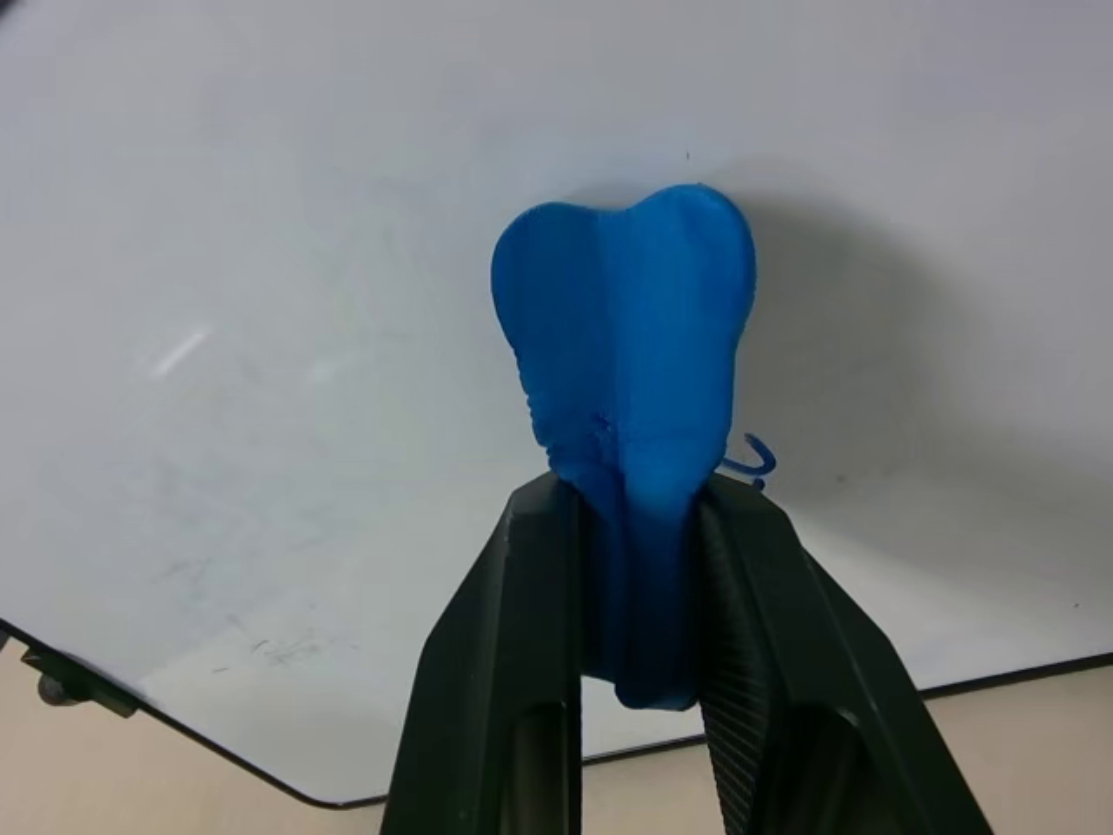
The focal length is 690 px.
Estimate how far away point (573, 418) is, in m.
0.087
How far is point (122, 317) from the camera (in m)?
0.110
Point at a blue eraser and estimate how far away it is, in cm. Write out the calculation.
Position in the image: (623, 305)
Endpoints: (615, 210), (682, 708)
Span in pixels = √((682 - 615)² + (708 - 210)²) = 502 px
Real span ≈ 6.1 cm
Distance from the camera = focal length × real span / span in pixels = 690 × 6.1 / 502 = 8.4 cm
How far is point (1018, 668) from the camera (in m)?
0.152
